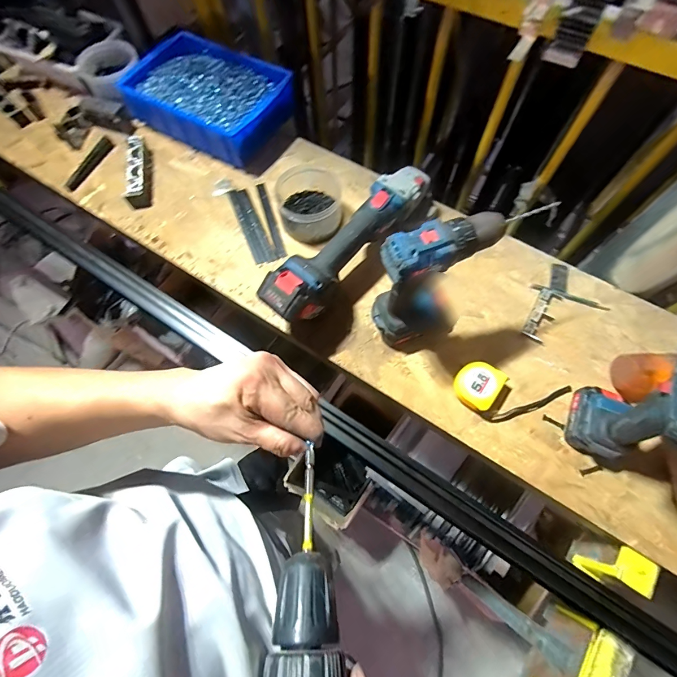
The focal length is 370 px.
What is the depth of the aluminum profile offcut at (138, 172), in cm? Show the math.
Endpoints: (139, 135), (138, 209)
Physical size ≈ 14.8 cm
Size in the image = √((139 − 138)² + (209 − 135)²) = 74 px
Distance from the camera = focal length × physical size ÷ size in the image = 370 × 14.8 ÷ 74 = 74.0 cm
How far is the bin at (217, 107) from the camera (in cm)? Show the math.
Endpoints: (136, 63), (281, 127)
Physical size ≈ 33.0 cm
Size in the image = √((281 − 136)² + (127 − 63)²) = 158 px
Distance from the camera = focal length × physical size ÷ size in the image = 370 × 33.0 ÷ 158 = 77.3 cm
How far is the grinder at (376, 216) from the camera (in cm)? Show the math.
Endpoints: (275, 311), (418, 169)
Physical size ≈ 33.0 cm
Size in the image = √((418 − 275)² + (311 − 169)²) = 202 px
Distance from the camera = focal length × physical size ÷ size in the image = 370 × 33.0 ÷ 202 = 60.4 cm
